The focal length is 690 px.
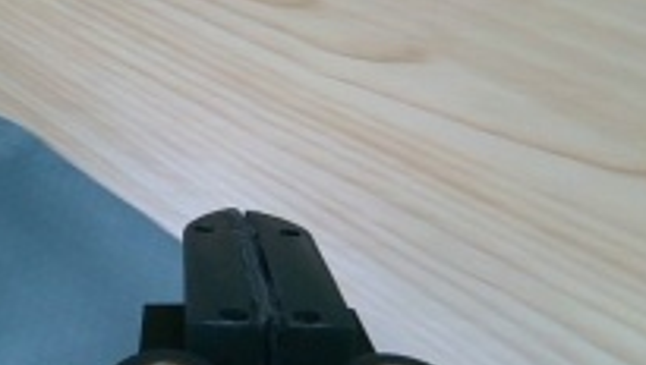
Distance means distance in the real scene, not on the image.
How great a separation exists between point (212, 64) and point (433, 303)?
8.2 cm

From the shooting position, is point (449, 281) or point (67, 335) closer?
point (67, 335)

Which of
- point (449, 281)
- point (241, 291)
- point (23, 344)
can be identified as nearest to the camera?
point (241, 291)

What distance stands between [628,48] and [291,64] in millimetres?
86

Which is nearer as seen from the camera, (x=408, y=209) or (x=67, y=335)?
(x=67, y=335)

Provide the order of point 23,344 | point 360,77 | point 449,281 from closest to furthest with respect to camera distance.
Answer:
point 23,344, point 449,281, point 360,77

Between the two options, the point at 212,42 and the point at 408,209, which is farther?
the point at 212,42

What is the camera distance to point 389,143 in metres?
0.169

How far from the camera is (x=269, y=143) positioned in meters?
0.165

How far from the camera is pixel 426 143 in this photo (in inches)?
6.72

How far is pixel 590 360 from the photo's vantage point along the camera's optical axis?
143 mm

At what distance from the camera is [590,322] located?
148 millimetres

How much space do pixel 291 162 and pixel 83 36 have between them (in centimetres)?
6.8

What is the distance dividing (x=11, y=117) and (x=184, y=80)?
4.5 cm

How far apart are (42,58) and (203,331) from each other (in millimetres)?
128

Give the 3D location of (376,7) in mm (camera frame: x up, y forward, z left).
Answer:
(47, 197, -13)

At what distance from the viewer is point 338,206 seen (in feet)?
0.515

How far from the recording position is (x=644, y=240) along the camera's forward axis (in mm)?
162

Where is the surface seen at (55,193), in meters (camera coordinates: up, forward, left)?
(-0.002, 0.149, 0.061)

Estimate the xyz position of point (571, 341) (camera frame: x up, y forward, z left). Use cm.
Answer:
(-3.2, 14.5, -4.8)

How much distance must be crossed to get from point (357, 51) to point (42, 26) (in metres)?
0.085

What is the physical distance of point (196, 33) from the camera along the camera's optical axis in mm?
184

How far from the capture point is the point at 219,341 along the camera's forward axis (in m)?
0.073
